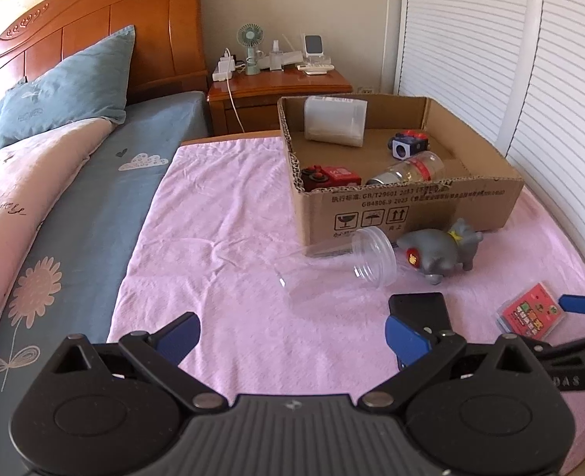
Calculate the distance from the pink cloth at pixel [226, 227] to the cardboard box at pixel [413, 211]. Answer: 18.8 centimetres
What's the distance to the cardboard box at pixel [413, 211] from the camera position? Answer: 24.4 centimetres
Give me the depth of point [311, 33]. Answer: 101.2 centimetres
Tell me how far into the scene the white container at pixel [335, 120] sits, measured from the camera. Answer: 36.3 centimetres
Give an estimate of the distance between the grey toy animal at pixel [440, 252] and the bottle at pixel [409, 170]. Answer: 9.4 centimetres
